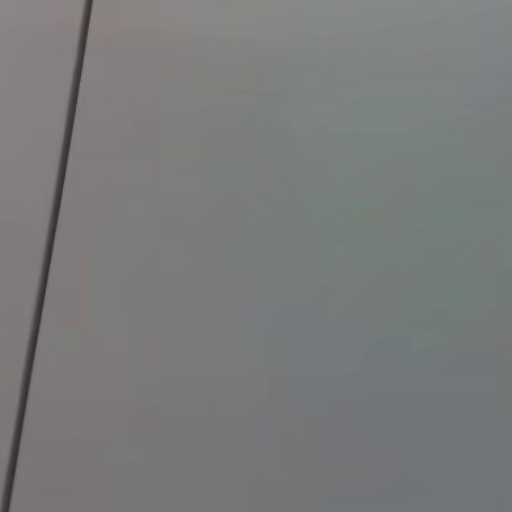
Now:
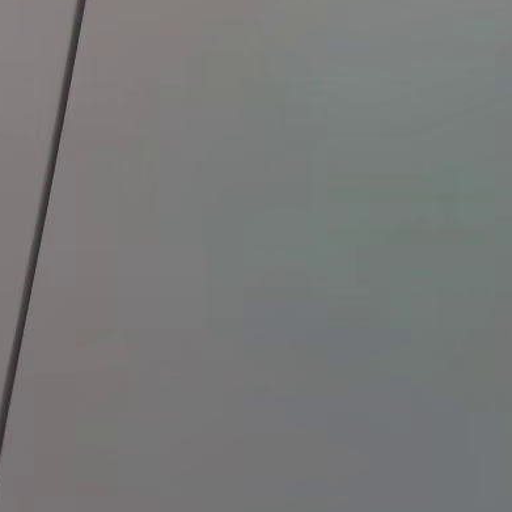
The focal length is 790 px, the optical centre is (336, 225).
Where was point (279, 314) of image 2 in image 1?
[273, 402]
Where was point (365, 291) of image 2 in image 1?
[358, 374]
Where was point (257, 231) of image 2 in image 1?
[247, 318]
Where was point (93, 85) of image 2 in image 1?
[81, 180]
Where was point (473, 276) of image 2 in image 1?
[464, 354]
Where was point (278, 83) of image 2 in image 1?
[263, 170]
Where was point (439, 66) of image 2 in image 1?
[419, 147]
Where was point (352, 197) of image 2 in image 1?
[341, 279]
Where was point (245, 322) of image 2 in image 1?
[239, 412]
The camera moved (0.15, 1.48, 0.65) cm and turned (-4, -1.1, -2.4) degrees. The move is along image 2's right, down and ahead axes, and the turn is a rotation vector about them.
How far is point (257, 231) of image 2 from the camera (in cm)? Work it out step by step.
In image 1: (247, 318)
Lens distortion: small
With the camera's turn undone = (247, 318) rotated by (4, 1.1, 2.4) degrees = (260, 259)
Shift in y = 259 − 231 = 28 px
Pixels from centre = 259 − 225 = 34 px
Depth = (focal length × move down − pixels from centre × move ahead) ÷ shift = (790 × 1.48 − 34 × 0.65) ÷ 28 = (1169.2 − 22.1) ÷ 28 = 1147.1 ÷ 28 = 41.0 cm
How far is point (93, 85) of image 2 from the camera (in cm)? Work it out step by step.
In image 1: (81, 180)
Lens distortion: small
With the camera's turn undone = (81, 180) rotated by (4, 1.1, 2.4) degrees = (99, 114)
Shift in y = 114 − 85 = 29 px
Pixels from centre = 114 − 225 = -111 px
Depth = (focal length × move down − pixels from centre × move ahead) ÷ shift = (790 × 1.48 − (-111) × 0.65) ÷ 29 = (1169.2 − (-72.15)) ÷ 29 = 1241.35 ÷ 29 = 42.8 cm
